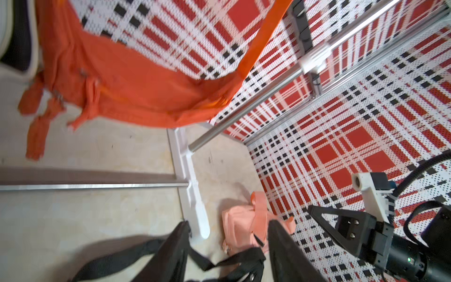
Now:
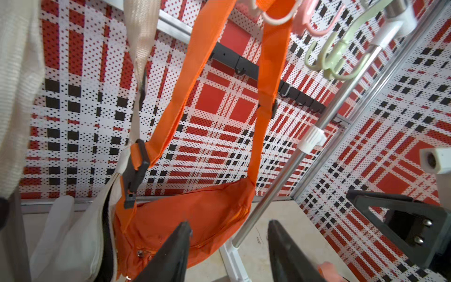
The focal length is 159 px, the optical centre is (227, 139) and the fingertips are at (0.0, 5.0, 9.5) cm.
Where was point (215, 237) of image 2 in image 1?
[185, 111]
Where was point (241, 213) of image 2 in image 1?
[218, 103]
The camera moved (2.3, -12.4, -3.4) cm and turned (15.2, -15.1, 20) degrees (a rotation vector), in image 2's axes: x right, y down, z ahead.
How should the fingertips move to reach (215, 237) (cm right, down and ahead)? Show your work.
Match in image 1: (185, 111)
Lens distortion: small, but non-square pixels can throw off triangulation
Depth ≈ 27.7 cm
Right of the camera ≈ -2.1 cm
Down from the camera ≈ 16.1 cm
Offset = (right, down, depth) − fingertips = (-2.1, 16.1, 27.7) − (0.0, 5.0, 9.5) = (-2.1, 11.1, 18.2) cm
If I closed now, would that point be between the fingertips? no
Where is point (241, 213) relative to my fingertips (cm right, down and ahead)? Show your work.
Match in image 1: (218, 103)
Lens distortion: small, but non-square pixels can throw off triangulation
Depth ≈ 30.7 cm
Right of the camera ≈ 2.6 cm
Down from the camera ≈ 13.4 cm
Offset = (right, down, depth) − fingertips = (2.6, 13.4, 30.7) − (0.0, 5.0, 9.5) = (2.6, 8.4, 21.2) cm
If I closed now, would that point be between the fingertips? no
